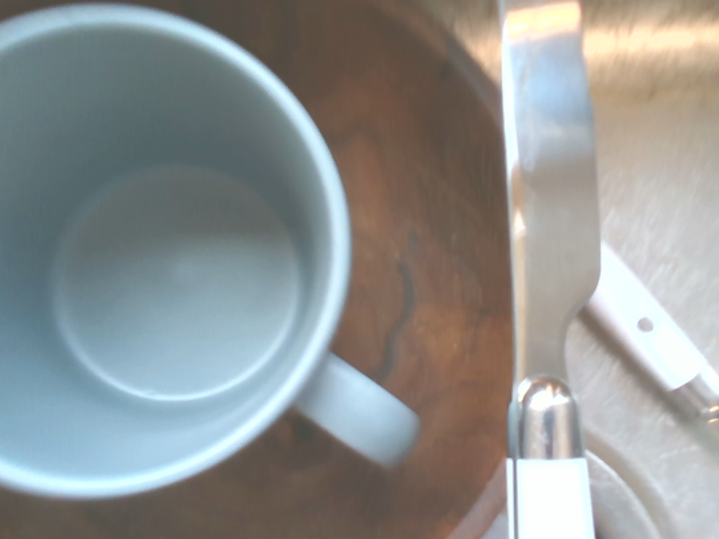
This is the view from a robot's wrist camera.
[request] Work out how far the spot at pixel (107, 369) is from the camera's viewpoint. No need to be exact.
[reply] The spot at pixel (107, 369) lies at roughly 21 centimetres from the camera.
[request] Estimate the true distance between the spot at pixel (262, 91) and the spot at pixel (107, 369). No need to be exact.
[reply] The estimated distance from the spot at pixel (107, 369) to the spot at pixel (262, 91) is 10 centimetres.
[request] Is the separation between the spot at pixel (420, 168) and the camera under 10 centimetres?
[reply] Nope
